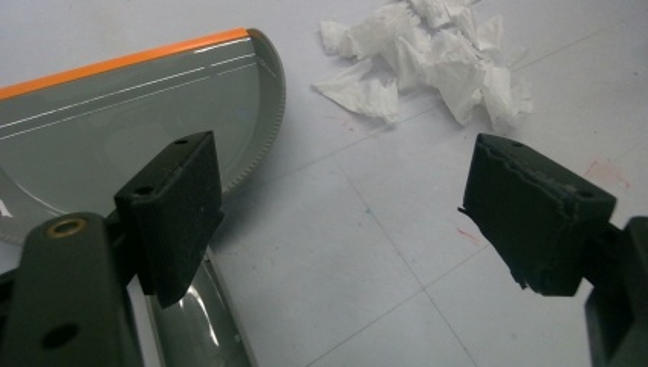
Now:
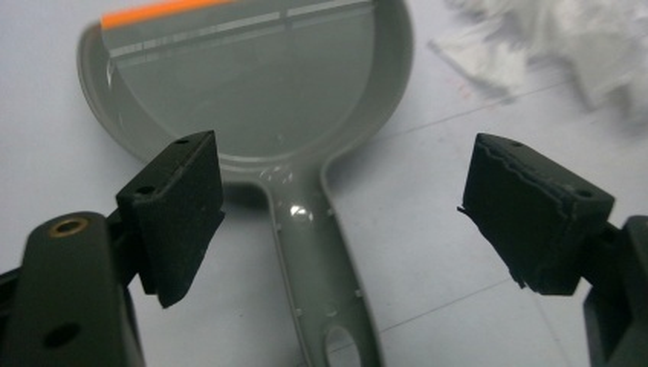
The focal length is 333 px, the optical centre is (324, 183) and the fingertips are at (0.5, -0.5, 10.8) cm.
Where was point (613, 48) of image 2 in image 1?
[460, 72]
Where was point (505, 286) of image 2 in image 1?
[408, 305]
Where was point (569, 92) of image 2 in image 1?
[440, 115]
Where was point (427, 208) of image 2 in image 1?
[324, 240]
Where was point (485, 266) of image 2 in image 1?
[388, 288]
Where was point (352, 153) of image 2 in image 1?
[245, 197]
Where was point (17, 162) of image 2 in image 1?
out of view
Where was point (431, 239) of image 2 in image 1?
[332, 270]
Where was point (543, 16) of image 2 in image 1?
[402, 53]
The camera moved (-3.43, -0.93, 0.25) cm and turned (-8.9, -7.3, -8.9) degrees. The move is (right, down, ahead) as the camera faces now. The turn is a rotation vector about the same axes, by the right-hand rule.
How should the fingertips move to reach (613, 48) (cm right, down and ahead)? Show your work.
Same point in image 1: (460, 72)
Lens distortion: small
Corrected for the turn = (460, 72) rotated by (8.9, 7.3, 8.9) degrees = (546, 31)
Disparity in x = 546 - 613 = -67 px
Pixels from centre = 546 - 324 = 222 px
Depth = (focal length * move right - pixels from centre * move ahead) / disparity = (333 * (-3.43) - 222 * 0.25) / (-67) = (-1142.19 - 55.5) / (-67) = -1197.69 / (-67) = 17.9 cm
Right of the camera: about 15.7 cm
Down from the camera: about -7.4 cm
Offset = (right, down, depth) - fingertips = (15.7, -7.4, 17.9) - (0.5, -0.5, 10.8) = (15.2, -6.9, 7.1) cm
If I closed now, would that point be between the fingertips? no
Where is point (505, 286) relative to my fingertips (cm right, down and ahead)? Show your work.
Same point in image 1: (408, 305)
Lens distortion: small
Corrected for the turn = (408, 305) rotated by (8.9, 7.3, 8.9) degrees = (434, 267)
Disparity in x = 434 - 505 = -71 px
Pixels from centre = 434 - 324 = 110 px
Depth = (focal length * move right - pixels from centre * move ahead) / disparity = (333 * (-3.43) - 110 * 0.25) / (-71) = (-1142.19 - 27.5) / (-71) = -1169.69 / (-71) = 16.5 cm
Right of the camera = (x - centre x) * depth / focal length = (505 - 324) * 16.5 / 333 = 9.0 cm
Down from the camera = (y - centre y) * depth / focal length = (286 - 183) * 16.5 / 333 = 5.1 cm
Offset = (right, down, depth) - fingertips = (9.0, 5.1, 16.5) - (0.5, -0.5, 10.8) = (8.5, 5.6, 5.7) cm
If I closed now, would that point be between the fingertips? no
